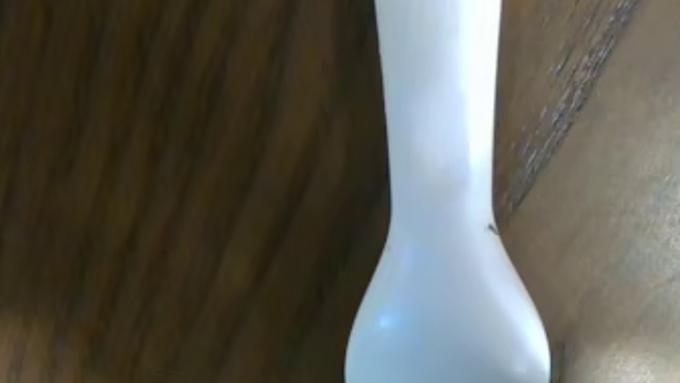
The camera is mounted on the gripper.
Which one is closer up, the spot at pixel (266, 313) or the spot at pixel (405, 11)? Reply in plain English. The spot at pixel (266, 313) and the spot at pixel (405, 11) differ in depth, and the closer of them is the spot at pixel (405, 11).
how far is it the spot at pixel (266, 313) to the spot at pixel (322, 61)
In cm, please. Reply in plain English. The actual distance between the spot at pixel (266, 313) and the spot at pixel (322, 61) is close to 3.6 centimetres.
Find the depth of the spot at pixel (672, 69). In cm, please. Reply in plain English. The range from the camera to the spot at pixel (672, 69) is 7.2 centimetres.
